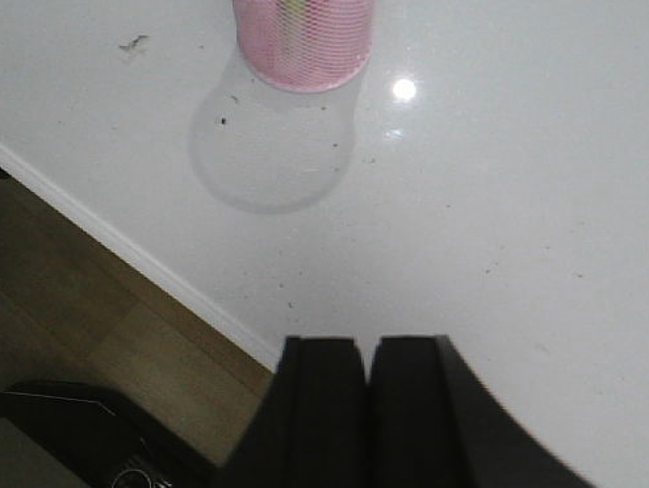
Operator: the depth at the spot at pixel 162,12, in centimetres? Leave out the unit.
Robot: 39.6
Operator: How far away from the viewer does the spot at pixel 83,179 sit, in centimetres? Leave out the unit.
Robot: 35.9
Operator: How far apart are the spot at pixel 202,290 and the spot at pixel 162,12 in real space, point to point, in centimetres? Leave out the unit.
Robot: 17.8
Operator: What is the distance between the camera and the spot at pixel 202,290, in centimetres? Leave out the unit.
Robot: 34.0
